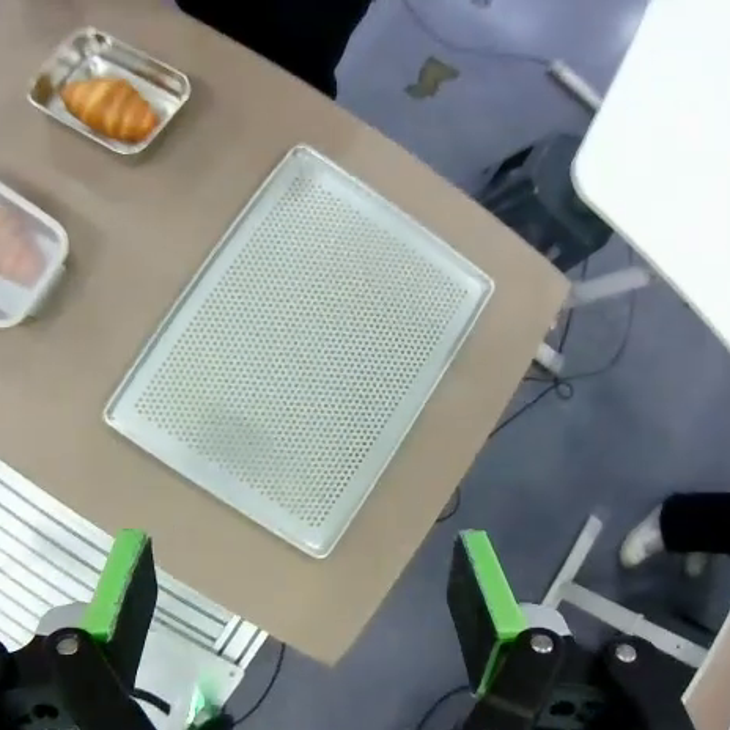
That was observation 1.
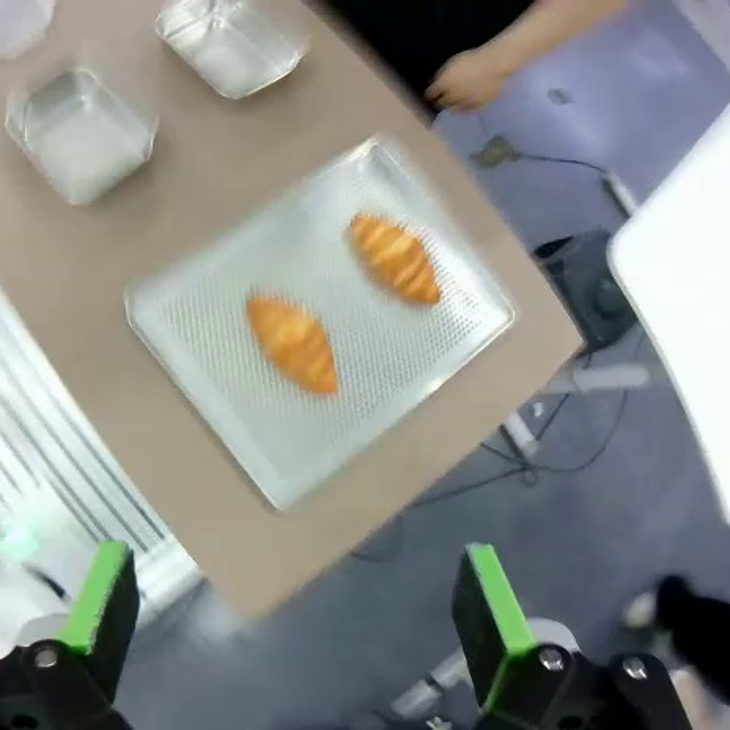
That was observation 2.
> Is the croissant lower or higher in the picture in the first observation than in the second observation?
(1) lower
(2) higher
2
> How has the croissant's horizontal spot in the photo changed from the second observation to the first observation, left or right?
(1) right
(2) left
2
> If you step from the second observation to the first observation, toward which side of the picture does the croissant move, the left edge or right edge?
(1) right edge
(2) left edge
2
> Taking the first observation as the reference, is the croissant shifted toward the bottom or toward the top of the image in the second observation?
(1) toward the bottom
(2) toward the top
1
